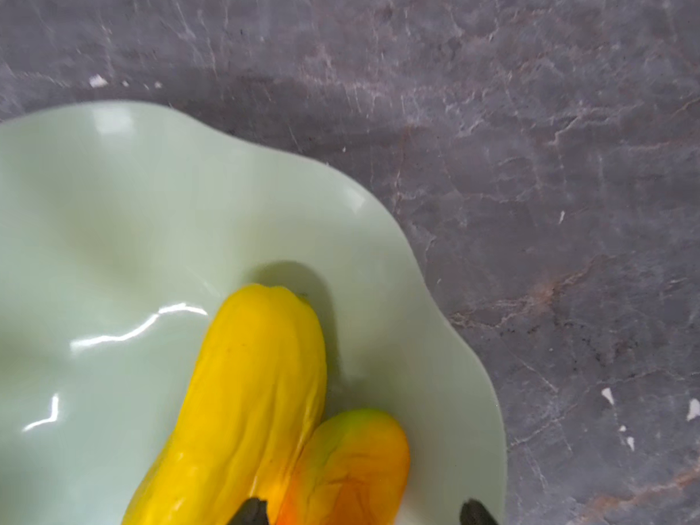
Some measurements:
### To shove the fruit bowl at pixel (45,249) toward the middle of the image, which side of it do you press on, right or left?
Left.

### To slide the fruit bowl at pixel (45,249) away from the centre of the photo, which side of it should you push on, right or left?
Right.

